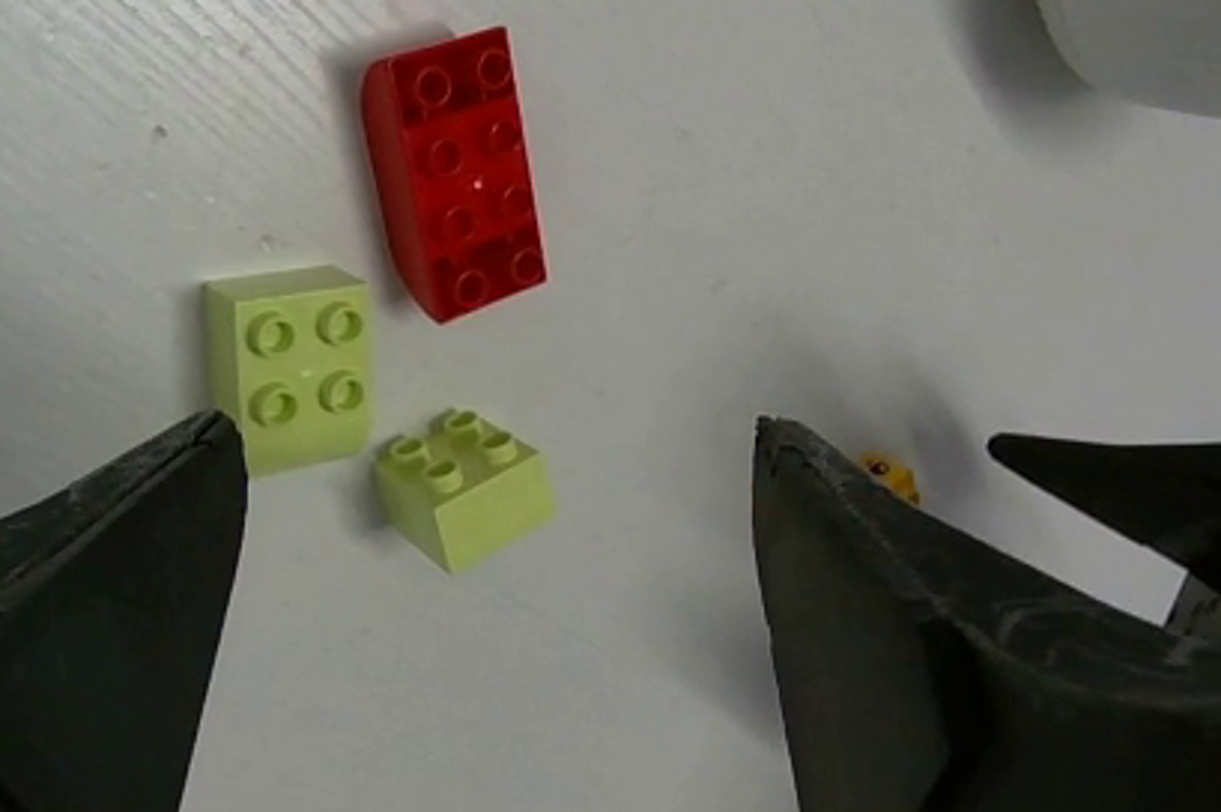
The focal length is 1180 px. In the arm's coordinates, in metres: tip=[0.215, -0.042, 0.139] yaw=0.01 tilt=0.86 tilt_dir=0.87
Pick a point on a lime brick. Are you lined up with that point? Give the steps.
Lime brick: pixel (291, 332)
Where the gripper would land if it went straight down: (147, 262)
Gap right in the image ≈ 0.022 m
Gap up in the image ≈ -0.014 m
Image right, in the arm's axes = (cos(yaw), sin(yaw)) = (cos(0.01), sin(0.01)) = (1.000, 0.010)
Image up, in the arm's axes = (-sin(yaw), cos(yaw)) = (-0.010, 1.000)
Move = gap right * image right + gap up * image up = 0.022 * (1.000, 0.010) + (-0.014) * (-0.010, 1.000) = (0.022, -0.014) m
New position = tip + move = (0.215, -0.042) + (0.022, -0.014) = (0.237, -0.056) m
Distance to move = sqrt(0.022^2 + (-0.014)^2) = 0.026 m
Lined up (within 0.02 m)? 0.026 >= 0.02, so no
